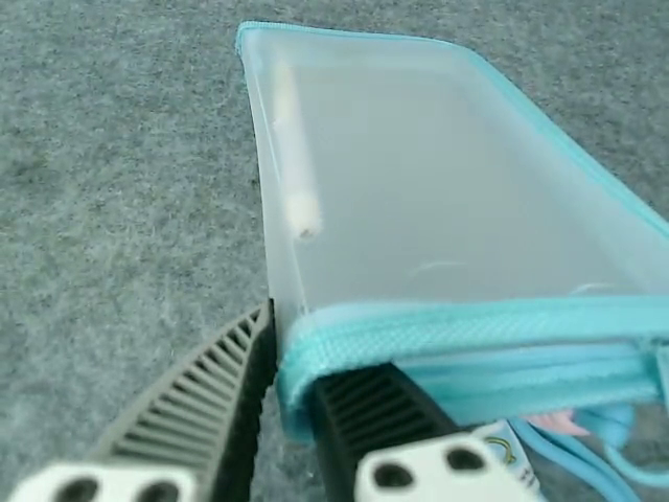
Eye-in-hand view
Which is closer to where the photo was taken from, the spot at (x=512, y=397) or the spot at (x=16, y=424)? spot at (x=512, y=397)
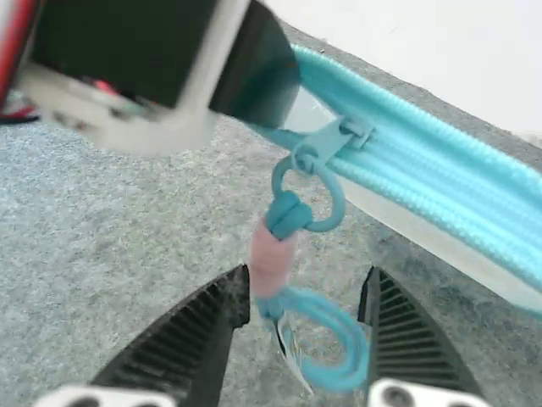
Which is closer to where the photo was taken from, the spot at (x=331, y=361) or the spot at (x=376, y=387)? spot at (x=376, y=387)
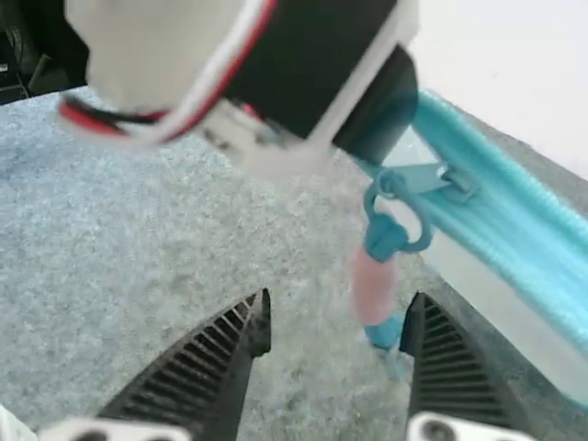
Which is closer to where the photo was taken from, the spot at (x=341, y=390) or the spot at (x=178, y=145)? spot at (x=341, y=390)
